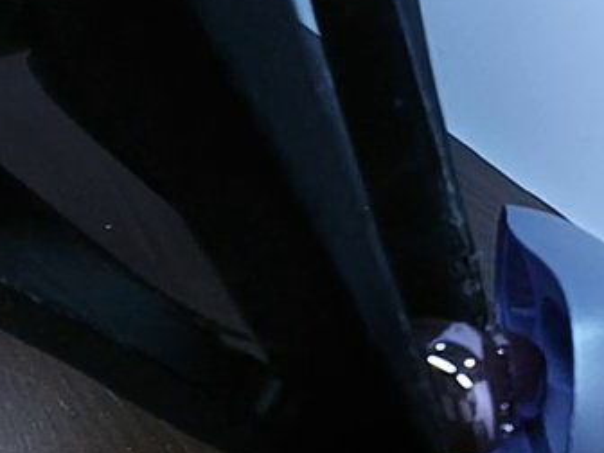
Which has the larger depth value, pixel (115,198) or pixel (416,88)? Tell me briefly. Looks like pixel (115,198).
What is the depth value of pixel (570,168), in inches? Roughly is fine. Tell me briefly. 23 inches, roughly.
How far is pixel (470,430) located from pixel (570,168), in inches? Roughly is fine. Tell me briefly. About 23 inches, straight-line.
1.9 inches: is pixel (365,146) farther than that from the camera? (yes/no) Yes.
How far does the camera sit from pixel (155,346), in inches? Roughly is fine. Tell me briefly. Approximately 2 inches.
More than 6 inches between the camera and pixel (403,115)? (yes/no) No.
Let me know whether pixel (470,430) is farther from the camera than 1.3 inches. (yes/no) Yes.
